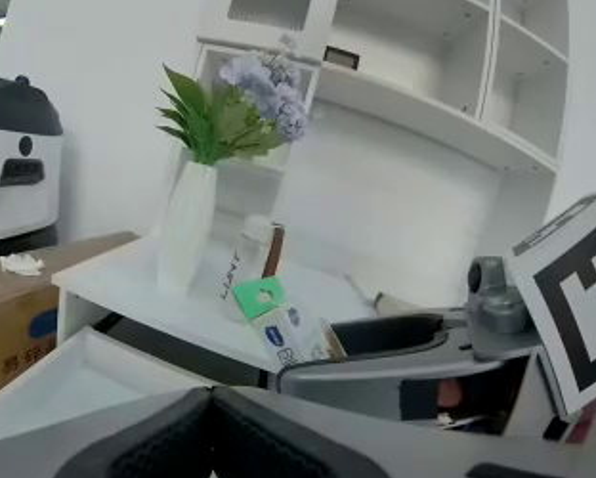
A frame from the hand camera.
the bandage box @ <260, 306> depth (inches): 6.6
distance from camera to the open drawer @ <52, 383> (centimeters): 30.7
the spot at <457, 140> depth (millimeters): 860
